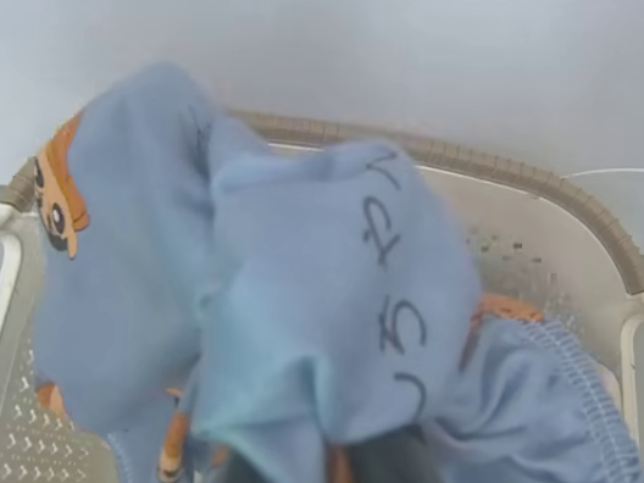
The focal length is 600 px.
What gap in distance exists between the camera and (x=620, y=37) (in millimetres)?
197

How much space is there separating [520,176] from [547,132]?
0.022 metres

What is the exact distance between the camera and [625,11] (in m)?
0.186

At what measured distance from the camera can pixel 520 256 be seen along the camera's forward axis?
303mm

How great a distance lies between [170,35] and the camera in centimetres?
21.5

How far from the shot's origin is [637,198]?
1.015 feet

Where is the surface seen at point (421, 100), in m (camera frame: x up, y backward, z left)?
(0.057, -0.242, -0.041)

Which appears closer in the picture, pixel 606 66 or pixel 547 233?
pixel 606 66

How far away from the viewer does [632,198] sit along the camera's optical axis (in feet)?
1.016

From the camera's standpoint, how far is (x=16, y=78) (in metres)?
0.246

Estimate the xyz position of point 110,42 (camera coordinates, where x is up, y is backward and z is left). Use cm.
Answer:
(7.2, -22.0, 7.7)

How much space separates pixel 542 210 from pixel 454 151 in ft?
0.174

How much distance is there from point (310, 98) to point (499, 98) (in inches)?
2.98

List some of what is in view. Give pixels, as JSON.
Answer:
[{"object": "light blue clothes", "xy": [298, 293]}]

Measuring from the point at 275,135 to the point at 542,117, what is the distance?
4.38 inches

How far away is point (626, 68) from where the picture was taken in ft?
0.696
